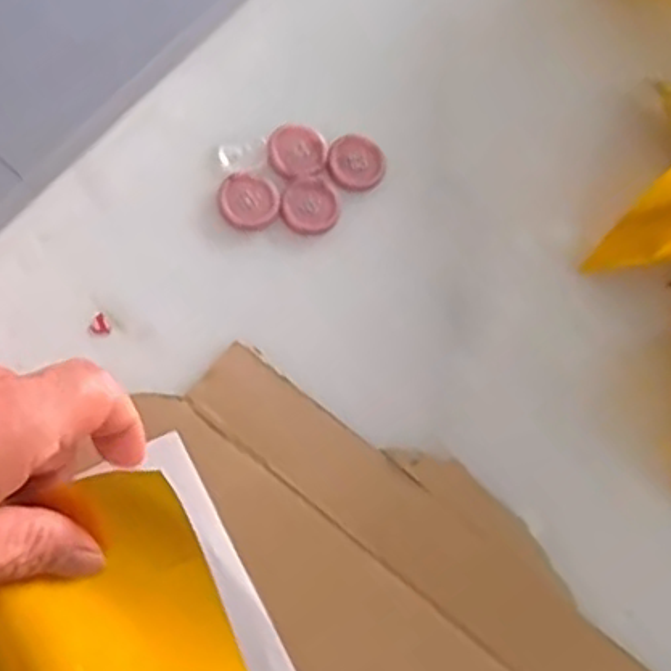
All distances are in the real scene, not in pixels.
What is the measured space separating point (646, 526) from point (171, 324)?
0.665 feet

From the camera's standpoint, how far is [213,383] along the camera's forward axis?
34.5cm

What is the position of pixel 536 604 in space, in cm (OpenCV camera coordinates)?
(7.3, 10.0, 34.3)

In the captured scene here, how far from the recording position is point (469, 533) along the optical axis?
0.351 meters

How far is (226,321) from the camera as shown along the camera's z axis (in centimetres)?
35.5

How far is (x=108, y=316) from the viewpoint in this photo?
0.343 metres

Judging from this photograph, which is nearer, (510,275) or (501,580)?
(501,580)

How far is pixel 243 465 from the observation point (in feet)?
1.122

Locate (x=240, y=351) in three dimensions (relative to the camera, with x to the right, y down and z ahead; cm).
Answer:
(-3.8, 0.7, 35.2)

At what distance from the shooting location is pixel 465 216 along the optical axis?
1.334 feet

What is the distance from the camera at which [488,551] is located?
35.0cm

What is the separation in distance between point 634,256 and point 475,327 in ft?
0.229

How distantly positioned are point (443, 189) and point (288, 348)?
0.347 ft

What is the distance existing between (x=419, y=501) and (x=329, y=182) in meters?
0.139

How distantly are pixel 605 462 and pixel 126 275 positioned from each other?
0.205m

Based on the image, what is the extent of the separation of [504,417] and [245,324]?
11.1cm

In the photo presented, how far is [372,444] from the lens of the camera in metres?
0.354

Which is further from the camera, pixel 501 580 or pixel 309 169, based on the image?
pixel 309 169

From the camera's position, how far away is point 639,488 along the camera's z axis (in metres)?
0.375

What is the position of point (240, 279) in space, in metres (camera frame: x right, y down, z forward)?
(-0.039, -0.023, 0.365)
